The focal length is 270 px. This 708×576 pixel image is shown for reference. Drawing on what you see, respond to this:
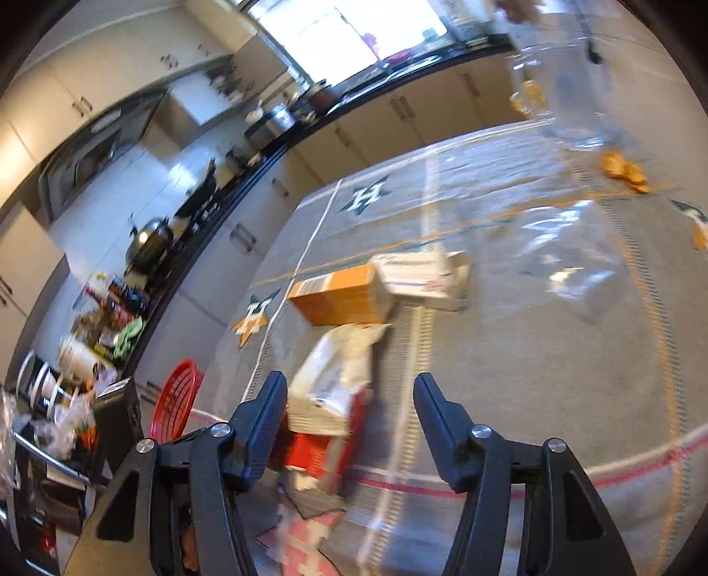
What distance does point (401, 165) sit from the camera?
44.4cm

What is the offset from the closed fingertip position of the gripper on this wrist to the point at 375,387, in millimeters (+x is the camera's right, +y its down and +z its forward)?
(20, 31, 89)

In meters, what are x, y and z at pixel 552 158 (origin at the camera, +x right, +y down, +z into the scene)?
(0.265, -0.192, 0.239)

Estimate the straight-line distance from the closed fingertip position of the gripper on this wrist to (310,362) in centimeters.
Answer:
8.6

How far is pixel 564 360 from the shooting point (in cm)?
13.9

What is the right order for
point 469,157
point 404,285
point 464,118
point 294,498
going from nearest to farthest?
point 294,498 < point 404,285 < point 469,157 < point 464,118

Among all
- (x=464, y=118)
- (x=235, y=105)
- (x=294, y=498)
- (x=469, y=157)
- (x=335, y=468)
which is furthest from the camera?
(x=235, y=105)

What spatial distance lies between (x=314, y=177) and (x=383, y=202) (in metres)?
1.438

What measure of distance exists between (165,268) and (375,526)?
1347mm

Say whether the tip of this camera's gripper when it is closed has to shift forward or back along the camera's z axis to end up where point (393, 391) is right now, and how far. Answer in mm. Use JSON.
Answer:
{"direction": "forward", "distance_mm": 77}

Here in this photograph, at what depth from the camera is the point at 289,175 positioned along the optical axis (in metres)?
1.445

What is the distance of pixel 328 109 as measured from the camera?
149.1 cm

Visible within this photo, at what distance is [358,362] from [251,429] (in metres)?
0.141

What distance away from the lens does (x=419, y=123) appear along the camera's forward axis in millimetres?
1164

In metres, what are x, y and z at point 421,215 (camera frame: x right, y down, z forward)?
(0.091, -0.114, 0.322)

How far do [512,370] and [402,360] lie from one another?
9.0cm

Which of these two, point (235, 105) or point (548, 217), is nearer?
point (548, 217)

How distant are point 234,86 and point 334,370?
2.349 meters

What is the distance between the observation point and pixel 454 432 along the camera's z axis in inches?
2.95

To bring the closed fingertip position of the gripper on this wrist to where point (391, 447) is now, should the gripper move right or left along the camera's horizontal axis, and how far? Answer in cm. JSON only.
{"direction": "right", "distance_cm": 3.0}

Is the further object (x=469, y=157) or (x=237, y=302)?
(x=237, y=302)

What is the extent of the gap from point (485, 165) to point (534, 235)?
0.166 metres

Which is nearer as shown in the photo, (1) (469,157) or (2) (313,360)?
(2) (313,360)

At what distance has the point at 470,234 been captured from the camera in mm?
255

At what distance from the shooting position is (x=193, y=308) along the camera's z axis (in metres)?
0.929

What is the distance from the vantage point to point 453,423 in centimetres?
7.9

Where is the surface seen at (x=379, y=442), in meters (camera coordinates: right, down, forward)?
(0.023, 0.103, 0.185)
